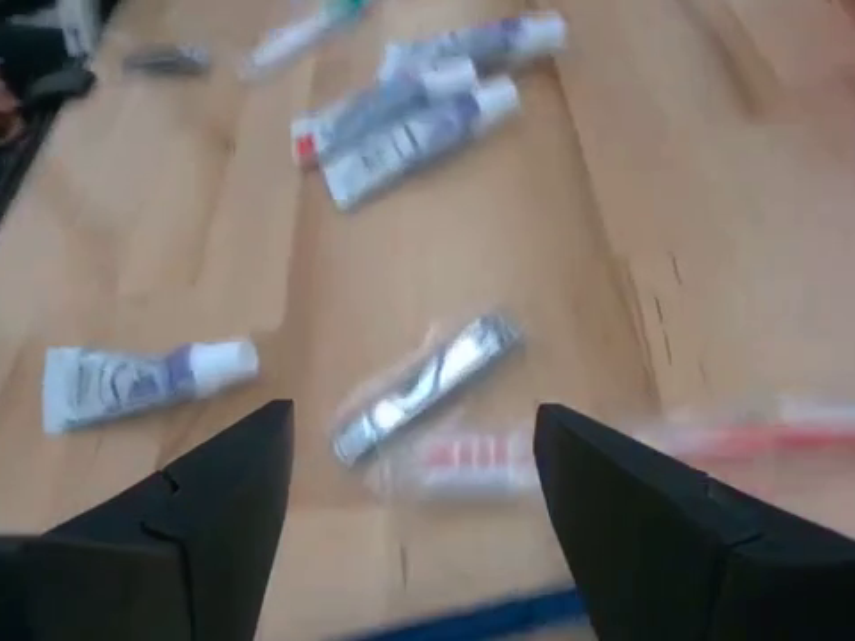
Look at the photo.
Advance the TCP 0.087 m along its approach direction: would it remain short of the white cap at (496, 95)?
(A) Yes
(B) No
(A)
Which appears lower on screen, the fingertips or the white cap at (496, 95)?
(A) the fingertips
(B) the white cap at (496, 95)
(A)
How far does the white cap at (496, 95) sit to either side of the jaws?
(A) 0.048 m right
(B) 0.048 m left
(A)
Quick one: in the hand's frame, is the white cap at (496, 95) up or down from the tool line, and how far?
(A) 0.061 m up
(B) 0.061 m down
(A)
